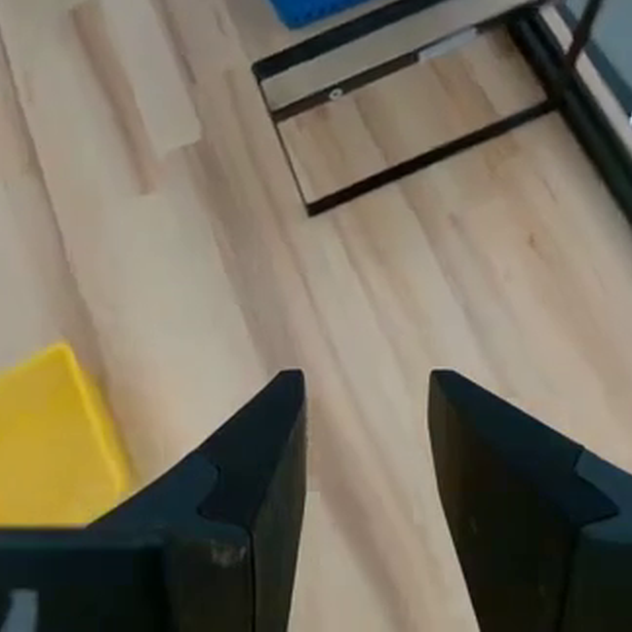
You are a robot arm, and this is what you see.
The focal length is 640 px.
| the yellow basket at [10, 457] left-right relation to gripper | left |
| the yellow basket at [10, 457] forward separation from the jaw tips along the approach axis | 28.8 cm |
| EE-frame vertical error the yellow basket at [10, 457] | 22.3 cm down |
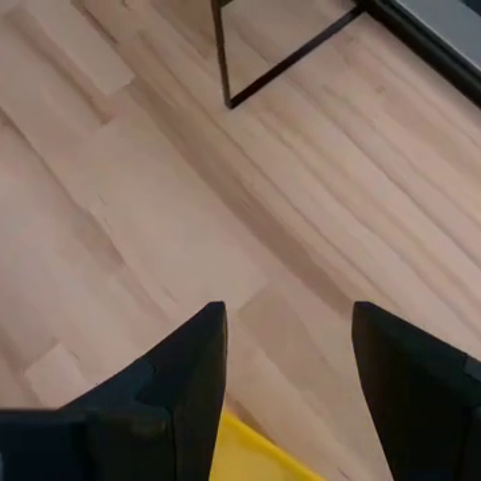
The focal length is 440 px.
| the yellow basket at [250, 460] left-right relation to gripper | left |
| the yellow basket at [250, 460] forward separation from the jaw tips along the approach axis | 18.3 cm |
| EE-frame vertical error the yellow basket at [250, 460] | 24.6 cm down |
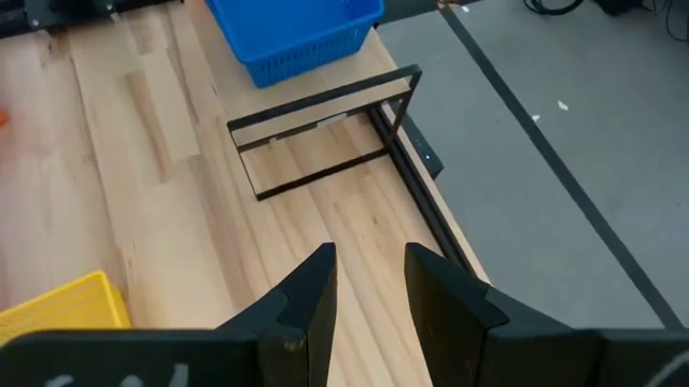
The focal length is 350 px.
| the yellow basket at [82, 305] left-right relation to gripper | left |
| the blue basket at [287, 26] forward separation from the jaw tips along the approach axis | 33.3 cm |
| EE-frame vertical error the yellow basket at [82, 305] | 20.6 cm down |
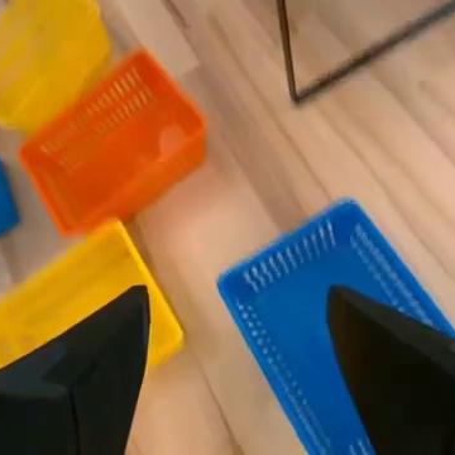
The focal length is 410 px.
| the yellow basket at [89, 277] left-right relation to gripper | left |
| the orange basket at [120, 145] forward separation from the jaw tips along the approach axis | 32.6 cm |
